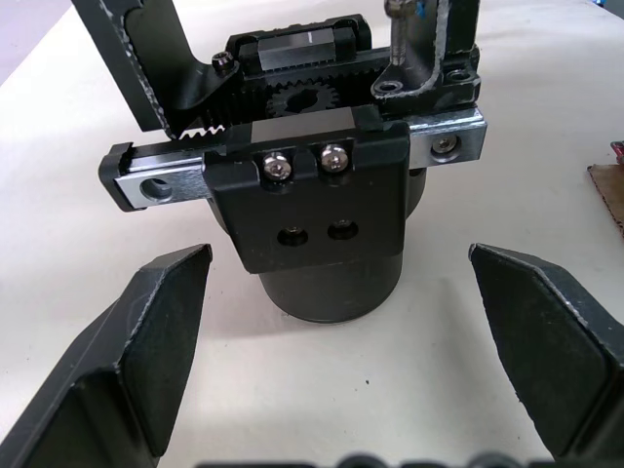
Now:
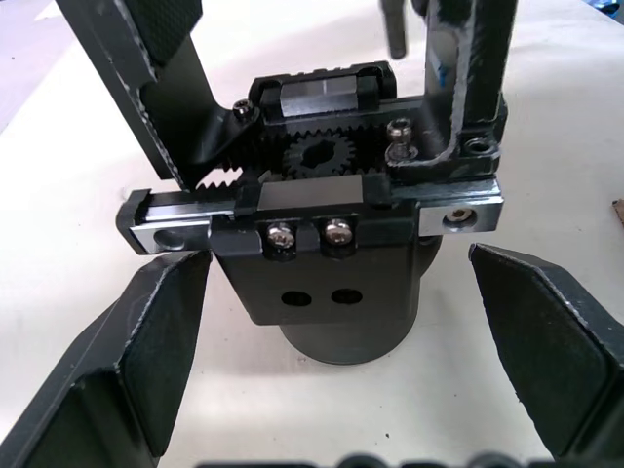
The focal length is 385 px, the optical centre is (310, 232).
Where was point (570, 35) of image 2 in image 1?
[550, 17]
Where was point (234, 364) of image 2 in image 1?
[218, 323]
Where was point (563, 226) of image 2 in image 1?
[540, 191]
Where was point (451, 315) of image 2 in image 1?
[433, 273]
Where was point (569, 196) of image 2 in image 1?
[547, 163]
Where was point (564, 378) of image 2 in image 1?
on the gripper
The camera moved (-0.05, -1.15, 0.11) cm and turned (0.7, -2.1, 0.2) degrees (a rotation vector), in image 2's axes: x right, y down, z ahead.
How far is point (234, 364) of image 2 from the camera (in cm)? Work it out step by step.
Same point in image 1: (218, 323)
Lens distortion: small
With the camera's turn undone = (218, 323) rotated by (-0.7, 2.1, -0.2) degrees = (233, 328)
Disparity in y = 328 - 364 = -36 px
Pixels from centre = 328 - 232 = 96 px
Depth = (focal length · move down - pixels from centre · move ahead) / disparity = (385 · (-1.15) - 96 · 0.11) / (-36) = (-442.75 - 10.56) / (-36) = -453.31 / (-36) = 12.6 cm
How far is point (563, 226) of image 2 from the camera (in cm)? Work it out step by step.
Same point in image 1: (540, 191)
Lens distortion: small
With the camera's turn undone = (540, 191) rotated by (-0.7, 2.1, -0.2) degrees = (559, 194)
Disparity in y = 194 - 226 = -32 px
Pixels from centre = 194 - 232 = -38 px
Depth = (focal length · move down - pixels from centre · move ahead) / disparity = (385 · (-1.15) - (-38) · 0.11) / (-32) = (-442.75 - (-4.18)) / (-32) = -438.57 / (-32) = 13.7 cm
